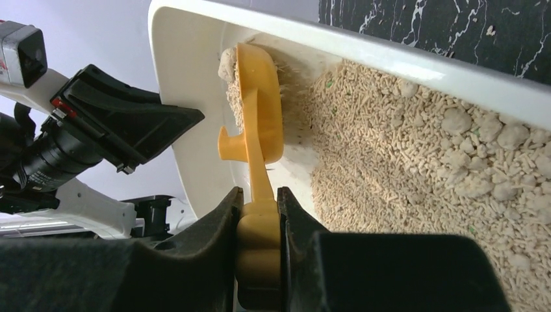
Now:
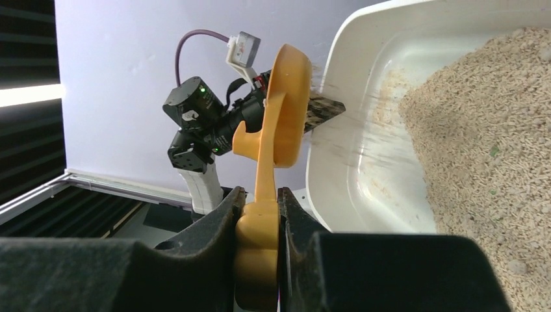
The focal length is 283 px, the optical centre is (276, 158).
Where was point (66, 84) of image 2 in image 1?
out of view
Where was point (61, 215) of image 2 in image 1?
hidden
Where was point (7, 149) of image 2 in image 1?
out of view
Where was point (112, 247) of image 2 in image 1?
on the gripper
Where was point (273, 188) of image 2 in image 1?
moved
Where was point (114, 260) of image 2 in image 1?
on the gripper
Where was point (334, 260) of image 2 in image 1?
on the gripper
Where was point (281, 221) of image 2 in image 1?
on the gripper
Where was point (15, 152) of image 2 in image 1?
out of view
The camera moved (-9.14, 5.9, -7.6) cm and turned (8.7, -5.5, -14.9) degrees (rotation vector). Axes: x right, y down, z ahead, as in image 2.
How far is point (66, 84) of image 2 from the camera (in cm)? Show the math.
In image 1: out of view, so can't triangulate
Estimated depth ≈ 84.3 cm
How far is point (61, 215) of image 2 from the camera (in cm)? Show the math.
In image 1: hidden, so can't triangulate
Estimated depth ≈ 276.6 cm
